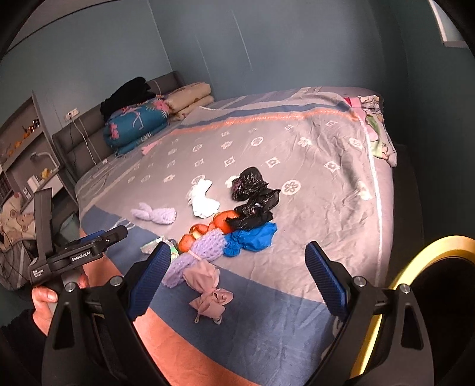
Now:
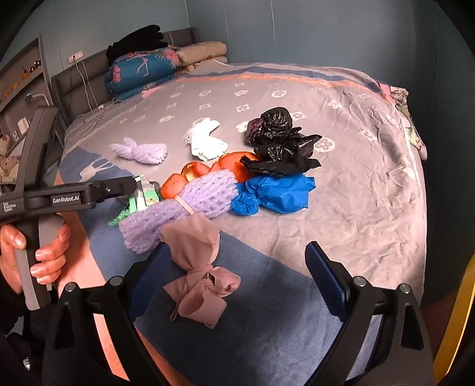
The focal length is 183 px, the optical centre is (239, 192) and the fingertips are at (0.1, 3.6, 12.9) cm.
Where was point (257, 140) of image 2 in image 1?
[239, 196]
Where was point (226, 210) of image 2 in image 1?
[220, 255]
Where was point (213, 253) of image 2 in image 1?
[215, 281]
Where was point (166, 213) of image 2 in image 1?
[185, 262]
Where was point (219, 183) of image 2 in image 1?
[214, 238]
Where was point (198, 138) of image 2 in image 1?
[197, 201]
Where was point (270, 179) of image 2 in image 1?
[244, 231]
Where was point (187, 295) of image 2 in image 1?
[201, 305]
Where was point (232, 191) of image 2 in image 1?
[222, 242]
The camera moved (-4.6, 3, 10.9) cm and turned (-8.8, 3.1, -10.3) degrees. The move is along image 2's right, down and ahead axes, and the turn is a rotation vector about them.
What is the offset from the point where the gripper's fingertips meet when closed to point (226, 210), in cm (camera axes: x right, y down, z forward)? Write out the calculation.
Match in image 1: (220, 255)
Lens distortion: too large to triangulate
Depth ≈ 19.1 cm
Right of the camera = (x − centre x) × depth / focal length = (226 − 239) × 19.1 / 183 = -1.4 cm
Down from the camera = (y − centre y) × depth / focal length = (210 − 192) × 19.1 / 183 = 1.9 cm
Offset = (right, down, depth) − fingertips = (-1.4, 1.9, 19.1) − (0.1, 3.6, 12.9) = (-1.5, -1.7, 6.2) cm
Is that point where the fingertips would close? no
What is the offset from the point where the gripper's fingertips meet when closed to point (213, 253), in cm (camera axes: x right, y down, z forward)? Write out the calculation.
Match in image 1: (215, 281)
Lens distortion: too large to triangulate
Depth ≈ 13.9 cm
Right of the camera ≈ -2.1 cm
Down from the camera ≈ 4.8 cm
Offset = (right, down, depth) − fingertips = (-2.1, 4.8, 13.9) − (0.1, 3.6, 12.9) = (-2.2, 1.2, 1.0) cm
Is that point where the fingertips would close? maybe
